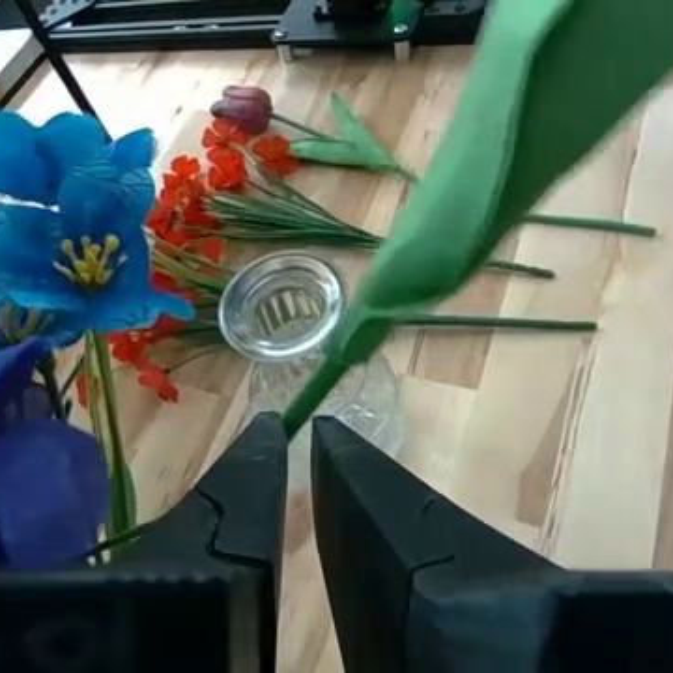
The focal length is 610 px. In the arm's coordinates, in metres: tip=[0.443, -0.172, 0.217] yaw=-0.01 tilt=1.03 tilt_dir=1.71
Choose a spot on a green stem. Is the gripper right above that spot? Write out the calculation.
Green stem: at (574, 223)
Where the gripper would land: (389, 663)
Error right in the image ≈ 0.144 m
Error up in the image ≈ 0.226 m
Image right, in the arm's axes = (cos(yaw), sin(yaw)) = (cos(-0.01), sin(-0.01)) = (1.000, -0.010)
Image up, in the arm's axes = (-sin(yaw), cos(yaw)) = (0.010, 1.000)
Move = error right × image right + error up × image up = 0.144 × (1.000, -0.010) + 0.226 × (0.010, 1.000) = (0.146, 0.225) m
Goal = tip + move = (0.443, -0.172) + (0.146, 0.225) = (0.589, 0.053) m
Length of the move = √(0.146² + 0.225²) = 0.268 m
Lined up (within 0.02 m)? 0.268 ≥ 0.02, so no
